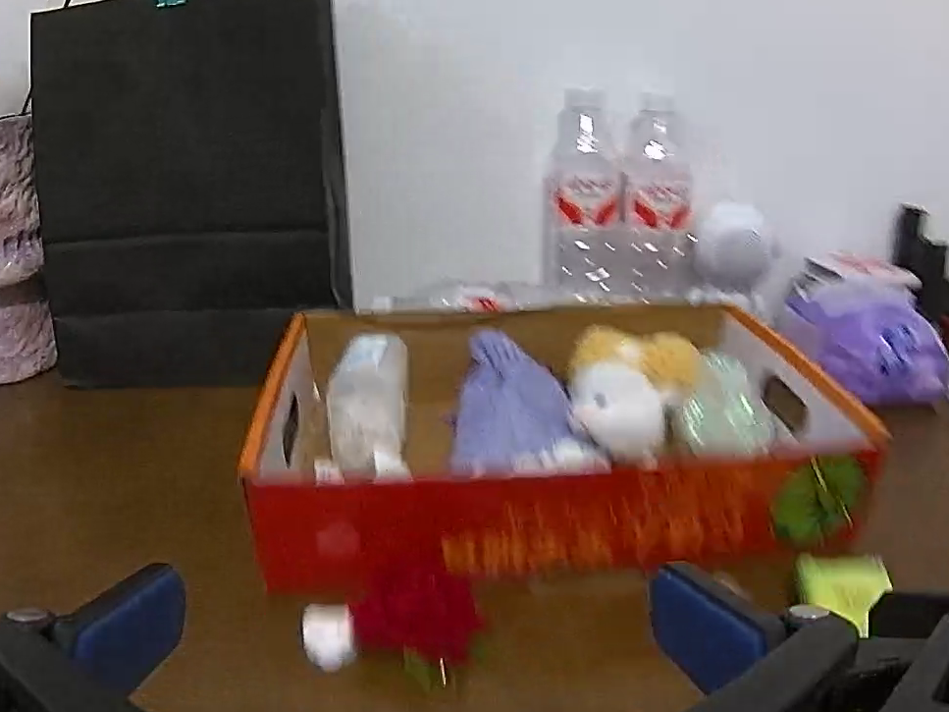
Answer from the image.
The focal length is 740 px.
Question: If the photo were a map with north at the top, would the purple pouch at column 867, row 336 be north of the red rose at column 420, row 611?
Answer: Yes.

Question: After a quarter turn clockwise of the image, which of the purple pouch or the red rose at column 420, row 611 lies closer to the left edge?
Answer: The red rose.

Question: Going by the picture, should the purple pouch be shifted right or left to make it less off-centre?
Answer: Left.

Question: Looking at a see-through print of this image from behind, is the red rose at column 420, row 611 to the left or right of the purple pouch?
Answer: Right.

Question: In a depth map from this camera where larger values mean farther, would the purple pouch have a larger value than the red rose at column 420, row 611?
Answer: Yes.

